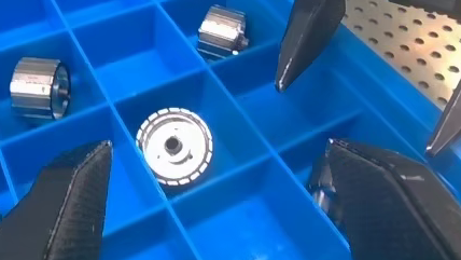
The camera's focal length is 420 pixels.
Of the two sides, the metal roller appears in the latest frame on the left.
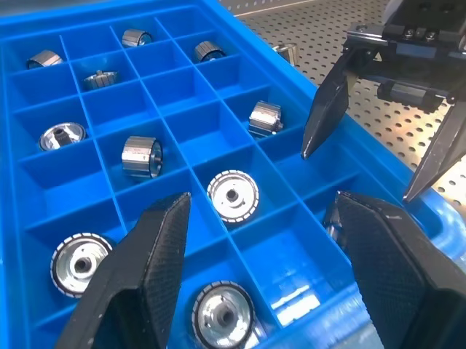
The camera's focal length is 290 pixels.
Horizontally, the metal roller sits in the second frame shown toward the left.
